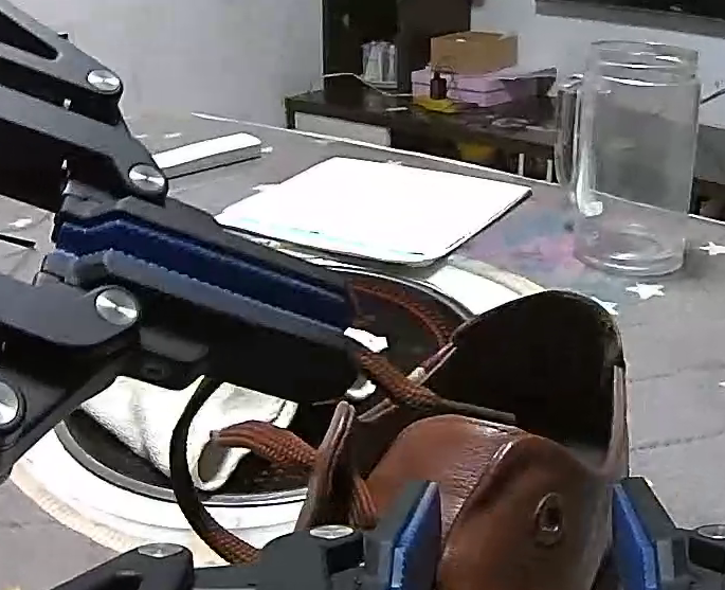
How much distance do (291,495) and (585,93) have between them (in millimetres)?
291

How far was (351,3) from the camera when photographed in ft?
8.68

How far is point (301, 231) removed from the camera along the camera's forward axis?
1.694ft

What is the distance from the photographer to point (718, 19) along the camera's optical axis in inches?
80.32

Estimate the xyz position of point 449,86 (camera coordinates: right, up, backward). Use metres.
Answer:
(0.248, 0.629, -2.316)

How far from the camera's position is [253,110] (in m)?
2.58

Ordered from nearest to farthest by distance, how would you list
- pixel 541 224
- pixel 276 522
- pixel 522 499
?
pixel 522 499, pixel 276 522, pixel 541 224

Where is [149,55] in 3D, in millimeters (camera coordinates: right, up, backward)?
(-653, 698, -2221)

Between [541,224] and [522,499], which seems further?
[541,224]

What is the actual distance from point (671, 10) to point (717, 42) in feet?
0.56

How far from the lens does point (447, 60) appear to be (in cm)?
244.1

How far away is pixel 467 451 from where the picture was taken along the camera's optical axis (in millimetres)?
123

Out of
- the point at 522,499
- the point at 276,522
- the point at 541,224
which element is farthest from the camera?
the point at 541,224

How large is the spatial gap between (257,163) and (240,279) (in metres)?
0.54

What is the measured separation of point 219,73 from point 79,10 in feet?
1.81

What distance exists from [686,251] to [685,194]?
4.0cm

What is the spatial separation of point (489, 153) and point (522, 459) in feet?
7.23

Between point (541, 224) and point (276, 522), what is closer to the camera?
point (276, 522)

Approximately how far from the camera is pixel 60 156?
0.14 metres

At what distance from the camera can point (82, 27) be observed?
202.4 cm

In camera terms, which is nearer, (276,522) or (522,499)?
(522,499)

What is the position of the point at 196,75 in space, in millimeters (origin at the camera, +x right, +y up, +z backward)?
(-537, 673, -2371)

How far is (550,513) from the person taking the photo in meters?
0.12
